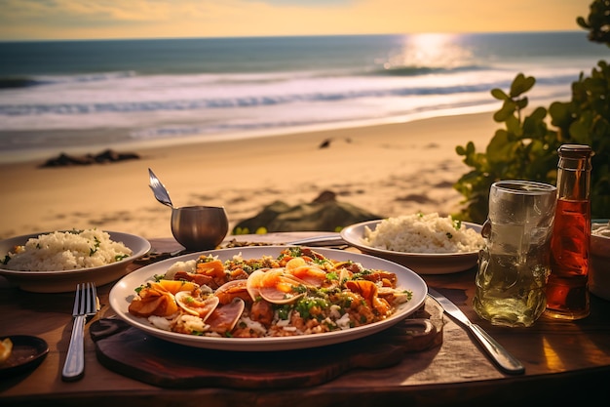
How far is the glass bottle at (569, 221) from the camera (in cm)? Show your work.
Opposite edges: (572, 144), (566, 319)
Physical size across the line of sight ≈ 17.9 cm
Size in the image = √((572 − 566)² + (319 − 144)²) = 175 px
Focal length ≈ 630 px
Depth = focal length × physical size / size in the image = 630 × 17.9 / 175 = 64.4 cm
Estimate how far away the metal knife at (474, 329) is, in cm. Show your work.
Opposite edges: (428, 292), (520, 374)
Physical size across the line of sight ≈ 11.2 cm
Size in the image = √((520 − 428)² + (374 − 292)²) = 123 px
Depth = focal length × physical size / size in the image = 630 × 11.2 / 123 = 57.4 cm
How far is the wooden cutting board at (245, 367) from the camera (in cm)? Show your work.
Opposite edges: (98, 359), (442, 339)
Physical size across the line of sight ≈ 29.8 cm
Size in the image = √((442 − 98)² + (359 − 339)²) = 345 px
Depth = focal length × physical size / size in the image = 630 × 29.8 / 345 = 54.4 cm
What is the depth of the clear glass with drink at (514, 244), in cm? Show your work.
Opposite edges: (521, 180), (507, 326)
Physical size across the line of sight ≈ 14.3 cm
Size in the image = √((521 − 507)² + (326 − 180)²) = 147 px
Depth = focal length × physical size / size in the image = 630 × 14.3 / 147 = 61.3 cm
